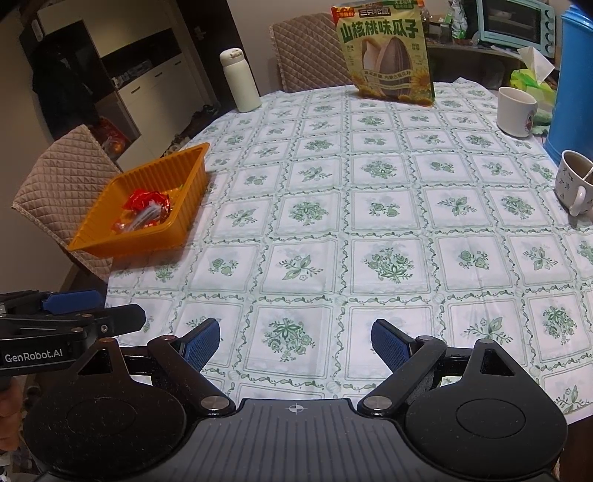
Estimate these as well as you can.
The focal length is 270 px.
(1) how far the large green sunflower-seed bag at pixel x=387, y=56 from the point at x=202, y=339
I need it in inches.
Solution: Best guess: 24.1 inches.
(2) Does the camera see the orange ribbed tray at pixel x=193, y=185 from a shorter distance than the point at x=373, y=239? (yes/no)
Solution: no
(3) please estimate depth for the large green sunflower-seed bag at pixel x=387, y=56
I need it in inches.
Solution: I'd say 17.6 inches.
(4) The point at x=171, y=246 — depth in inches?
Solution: Around 15.4 inches.
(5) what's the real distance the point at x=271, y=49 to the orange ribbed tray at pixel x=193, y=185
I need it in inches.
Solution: 50.7 inches
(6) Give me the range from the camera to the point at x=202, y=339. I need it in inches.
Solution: Approximately 4.2 inches.
